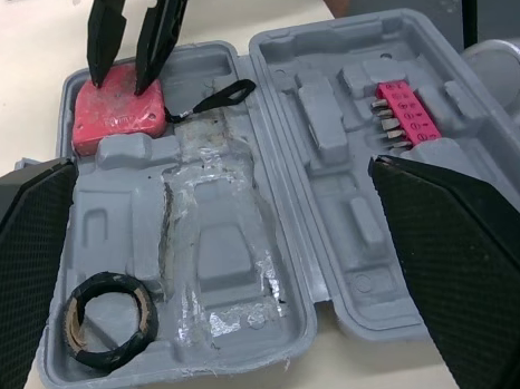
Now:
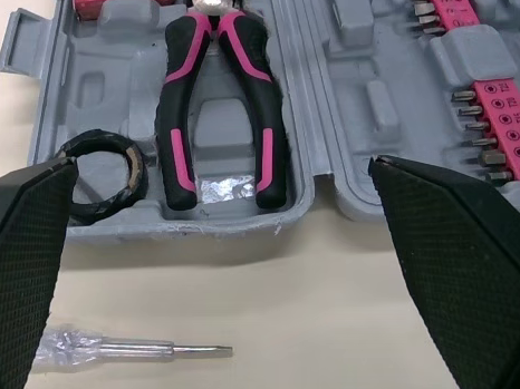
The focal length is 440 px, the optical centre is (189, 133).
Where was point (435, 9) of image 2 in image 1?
[400, 124]
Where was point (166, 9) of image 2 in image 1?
[158, 141]
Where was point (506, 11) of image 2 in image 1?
[461, 121]
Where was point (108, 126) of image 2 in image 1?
[115, 267]
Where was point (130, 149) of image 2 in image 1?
[137, 290]
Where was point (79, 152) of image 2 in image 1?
[89, 295]
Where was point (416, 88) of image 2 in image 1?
hidden
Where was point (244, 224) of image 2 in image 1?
[255, 361]
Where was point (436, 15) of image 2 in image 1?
[402, 129]
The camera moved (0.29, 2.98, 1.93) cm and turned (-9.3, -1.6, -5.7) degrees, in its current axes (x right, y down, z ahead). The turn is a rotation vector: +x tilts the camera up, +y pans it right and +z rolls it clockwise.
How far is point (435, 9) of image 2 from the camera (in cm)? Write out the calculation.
In image 1: (400, 124)
Lens distortion: small
Without the rotation = (400, 124) rotated by (9.3, 1.6, 5.7) degrees = (422, 74)
Disparity in y = 74 - 9 = 65 px
Pixels from centre = 74 - 133 = -59 px
Depth = (focal length · move down - pixels from centre · move ahead) / disparity = (440 · 2.98 - (-59) · 1.93) / 65 = (1311.2 - (-113.87)) / 65 = 1425.07 / 65 = 21.9 cm
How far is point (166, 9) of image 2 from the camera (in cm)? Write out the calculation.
In image 1: (158, 141)
Lens distortion: small
Without the rotation = (158, 141) rotated by (9.3, 1.6, 5.7) degrees = (173, 67)
Disparity in y = 67 - 9 = 58 px
Pixels from centre = 67 - 133 = -66 px
Depth = (focal length · move down - pixels from centre · move ahead) / disparity = (440 · 2.98 - (-66) · 1.93) / 58 = (1311.2 - (-127.38)) / 58 = 1438.58 / 58 = 24.8 cm
